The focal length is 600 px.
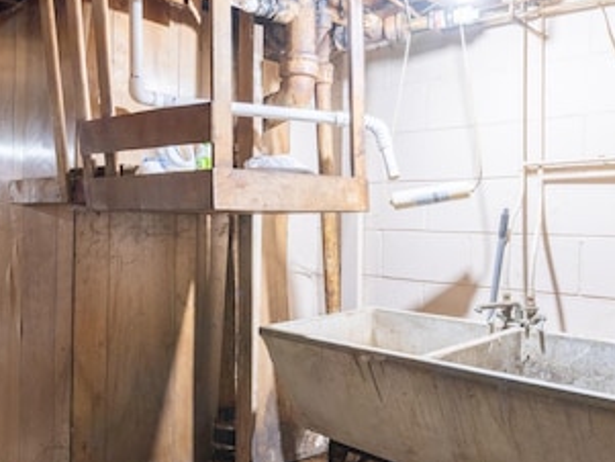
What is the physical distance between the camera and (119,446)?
97.0 inches

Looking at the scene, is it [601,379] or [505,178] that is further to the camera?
[505,178]

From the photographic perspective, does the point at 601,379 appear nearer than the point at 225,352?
Yes

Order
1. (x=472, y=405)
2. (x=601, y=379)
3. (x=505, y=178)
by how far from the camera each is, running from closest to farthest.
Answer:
(x=472, y=405) → (x=601, y=379) → (x=505, y=178)

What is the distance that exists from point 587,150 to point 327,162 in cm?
104

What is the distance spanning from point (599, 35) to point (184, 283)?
6.44ft

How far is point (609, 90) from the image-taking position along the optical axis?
2369 millimetres

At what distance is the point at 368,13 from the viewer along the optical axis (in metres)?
2.89

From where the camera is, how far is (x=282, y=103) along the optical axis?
272 cm

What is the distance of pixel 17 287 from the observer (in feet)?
8.79

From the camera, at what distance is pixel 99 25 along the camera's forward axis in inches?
76.6

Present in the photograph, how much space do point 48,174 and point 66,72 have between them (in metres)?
0.43

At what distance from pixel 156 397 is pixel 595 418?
5.76ft

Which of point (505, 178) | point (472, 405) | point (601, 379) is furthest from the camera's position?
point (505, 178)

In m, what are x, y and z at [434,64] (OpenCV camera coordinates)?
(0.59, -0.79, 2.88)

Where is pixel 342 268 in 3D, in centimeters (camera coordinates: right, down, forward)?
(17, 20, 315)

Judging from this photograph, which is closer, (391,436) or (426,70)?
(391,436)

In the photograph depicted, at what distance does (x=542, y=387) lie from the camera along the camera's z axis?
5.09ft

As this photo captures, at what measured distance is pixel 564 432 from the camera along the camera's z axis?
1.55 m

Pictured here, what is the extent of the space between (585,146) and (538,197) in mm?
265

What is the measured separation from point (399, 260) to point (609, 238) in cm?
95

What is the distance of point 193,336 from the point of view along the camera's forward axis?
106 inches

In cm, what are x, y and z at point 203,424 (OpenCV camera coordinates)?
(-48, 88, 273)
